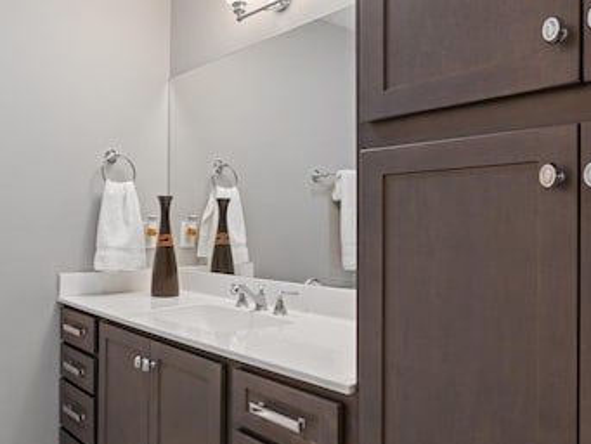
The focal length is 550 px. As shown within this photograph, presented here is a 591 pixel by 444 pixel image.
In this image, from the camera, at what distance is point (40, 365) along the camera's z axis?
2108 millimetres

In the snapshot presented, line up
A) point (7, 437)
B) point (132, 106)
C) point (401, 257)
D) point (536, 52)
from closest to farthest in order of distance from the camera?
point (536, 52)
point (401, 257)
point (7, 437)
point (132, 106)

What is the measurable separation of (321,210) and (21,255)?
3.90 feet

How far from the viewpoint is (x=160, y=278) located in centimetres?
227

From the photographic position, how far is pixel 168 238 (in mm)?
2298

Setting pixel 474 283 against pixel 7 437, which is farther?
pixel 7 437

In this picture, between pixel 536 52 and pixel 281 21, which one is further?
pixel 281 21

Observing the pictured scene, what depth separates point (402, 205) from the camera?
3.48 feet

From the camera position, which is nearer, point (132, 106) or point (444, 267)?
point (444, 267)

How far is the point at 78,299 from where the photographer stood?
2137 millimetres

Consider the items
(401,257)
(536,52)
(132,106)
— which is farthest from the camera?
(132,106)

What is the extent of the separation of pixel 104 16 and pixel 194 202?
91 cm

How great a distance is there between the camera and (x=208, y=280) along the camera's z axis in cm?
238

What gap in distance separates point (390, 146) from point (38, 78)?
165 centimetres

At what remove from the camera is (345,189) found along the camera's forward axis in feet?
6.13

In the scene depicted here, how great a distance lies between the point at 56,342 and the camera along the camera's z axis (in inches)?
85.0

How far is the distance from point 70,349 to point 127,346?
53 cm

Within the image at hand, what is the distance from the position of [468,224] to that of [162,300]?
153 cm

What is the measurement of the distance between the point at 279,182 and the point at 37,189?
0.98m

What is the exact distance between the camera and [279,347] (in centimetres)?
140

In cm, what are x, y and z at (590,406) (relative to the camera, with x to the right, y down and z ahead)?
(39, 25, 85)

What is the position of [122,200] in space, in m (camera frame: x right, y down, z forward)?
(-0.76, -0.09, 2.32)

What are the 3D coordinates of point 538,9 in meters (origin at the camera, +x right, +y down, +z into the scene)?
(0.34, -0.31, 0.90)
